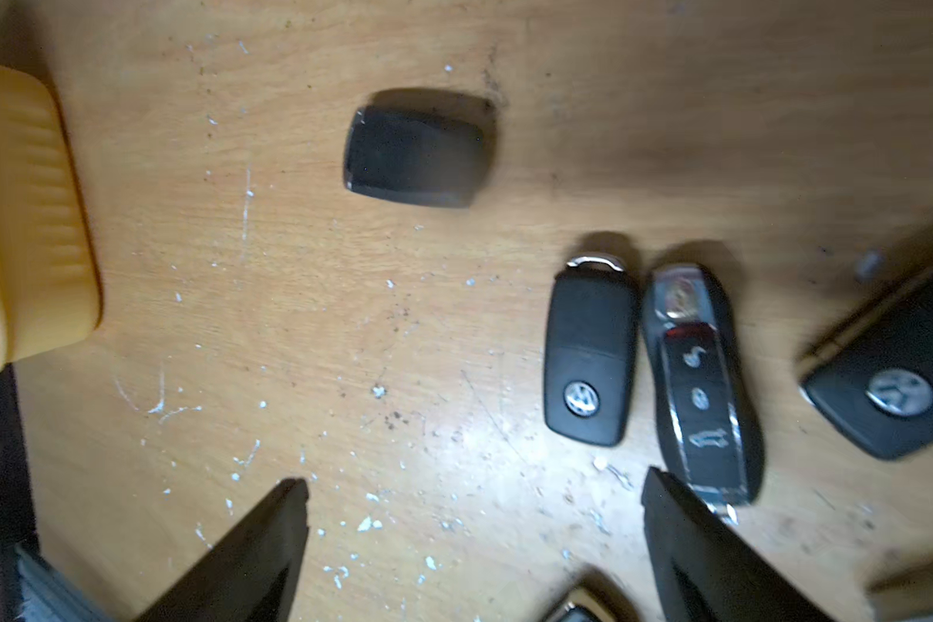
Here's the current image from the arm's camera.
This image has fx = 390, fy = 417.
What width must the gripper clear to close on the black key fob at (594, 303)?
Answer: Approximately 3.2 cm.
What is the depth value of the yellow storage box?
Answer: Its depth is about 30.1 cm.
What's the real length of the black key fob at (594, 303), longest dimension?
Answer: Looks like 6.8 cm.
